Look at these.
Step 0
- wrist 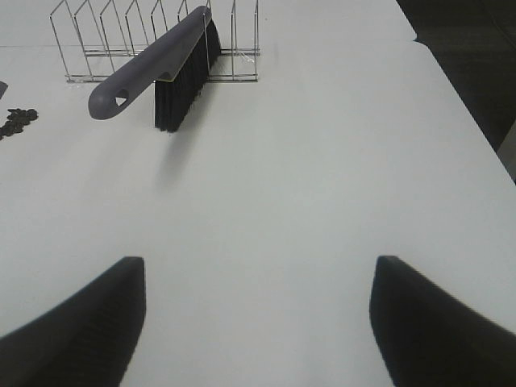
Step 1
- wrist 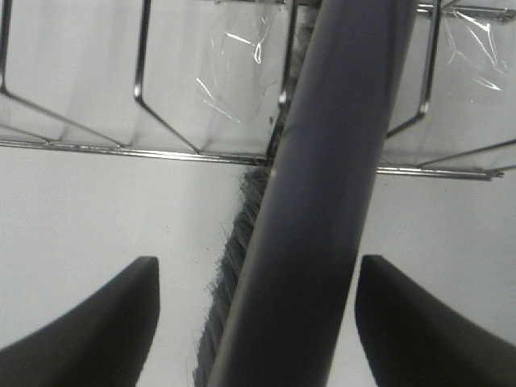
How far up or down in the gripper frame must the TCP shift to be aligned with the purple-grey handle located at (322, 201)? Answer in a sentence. To line the gripper up with the purple-grey handle located at (322, 201) in its own frame, it must move 2.8 cm up.
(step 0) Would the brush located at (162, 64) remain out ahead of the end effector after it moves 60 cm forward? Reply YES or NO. NO.
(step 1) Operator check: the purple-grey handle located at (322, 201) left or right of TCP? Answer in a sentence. Horizontally, the purple-grey handle located at (322, 201) is offset from the gripper to the right.
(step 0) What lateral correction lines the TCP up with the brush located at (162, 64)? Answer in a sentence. The arm's lateral step to align the jaws with the brush located at (162, 64) is 10.2 cm left.
